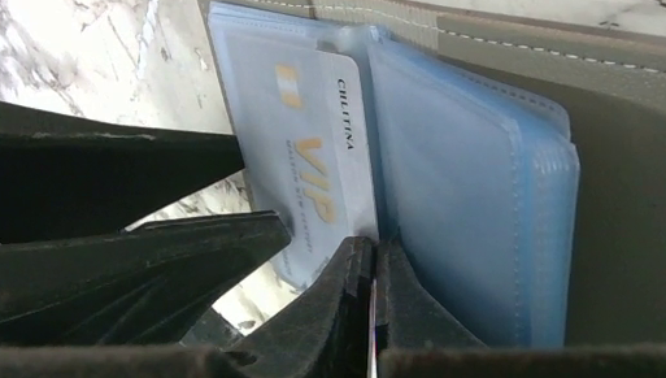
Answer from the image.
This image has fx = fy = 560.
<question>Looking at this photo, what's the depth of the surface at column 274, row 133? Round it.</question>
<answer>roughly 16 centimeters</answer>
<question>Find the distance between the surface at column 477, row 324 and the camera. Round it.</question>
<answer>roughly 11 centimeters</answer>
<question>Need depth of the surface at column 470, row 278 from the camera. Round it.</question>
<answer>roughly 11 centimeters</answer>
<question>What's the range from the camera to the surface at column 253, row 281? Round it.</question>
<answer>roughly 25 centimeters</answer>
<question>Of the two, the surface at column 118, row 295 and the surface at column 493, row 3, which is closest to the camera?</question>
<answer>the surface at column 493, row 3</answer>
